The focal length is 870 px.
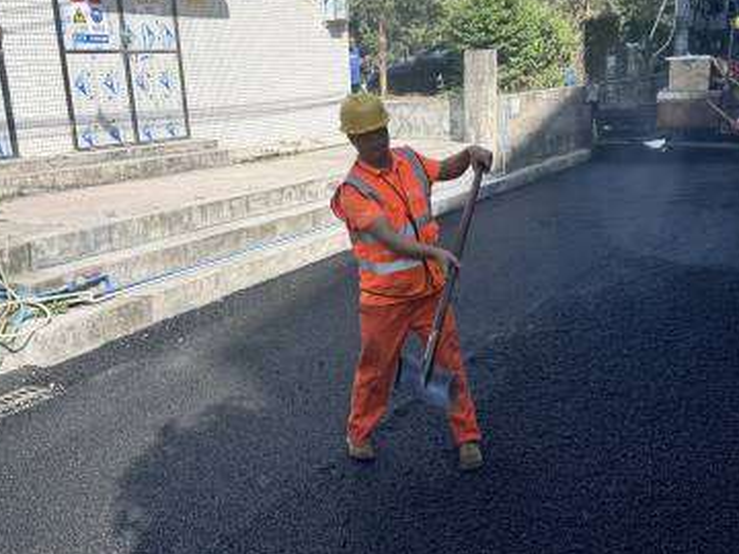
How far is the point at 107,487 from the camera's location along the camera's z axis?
4.37 metres

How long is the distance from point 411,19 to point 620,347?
3397 centimetres

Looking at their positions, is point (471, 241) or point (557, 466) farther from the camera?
point (471, 241)

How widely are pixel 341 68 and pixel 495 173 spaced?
4.66 meters

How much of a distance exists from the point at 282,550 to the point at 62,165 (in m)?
8.39

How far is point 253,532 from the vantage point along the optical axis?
12.6 ft

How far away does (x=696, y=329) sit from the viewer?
638 cm

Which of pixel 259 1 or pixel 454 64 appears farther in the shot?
pixel 454 64

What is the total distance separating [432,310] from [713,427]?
175 cm

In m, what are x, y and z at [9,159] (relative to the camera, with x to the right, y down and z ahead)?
(-4.35, -1.42, 10.66)

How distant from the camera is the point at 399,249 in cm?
397

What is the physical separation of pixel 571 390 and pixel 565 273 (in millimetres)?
3036

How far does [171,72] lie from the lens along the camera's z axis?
1295cm

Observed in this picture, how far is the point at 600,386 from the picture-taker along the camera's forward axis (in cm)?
536

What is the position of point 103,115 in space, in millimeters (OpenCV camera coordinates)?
(-3580, -2163, 11883)

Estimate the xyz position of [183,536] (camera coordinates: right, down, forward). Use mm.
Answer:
(-831, 1163, 3846)

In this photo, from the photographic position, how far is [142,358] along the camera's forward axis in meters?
6.38

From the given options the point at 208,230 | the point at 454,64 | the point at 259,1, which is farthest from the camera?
the point at 454,64

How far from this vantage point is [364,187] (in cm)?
403

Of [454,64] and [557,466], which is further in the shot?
[454,64]

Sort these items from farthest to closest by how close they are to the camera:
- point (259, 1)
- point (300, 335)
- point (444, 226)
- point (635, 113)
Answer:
1. point (635, 113)
2. point (259, 1)
3. point (444, 226)
4. point (300, 335)

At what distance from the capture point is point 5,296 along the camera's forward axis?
6.62 meters

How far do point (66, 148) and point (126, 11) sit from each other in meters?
2.23
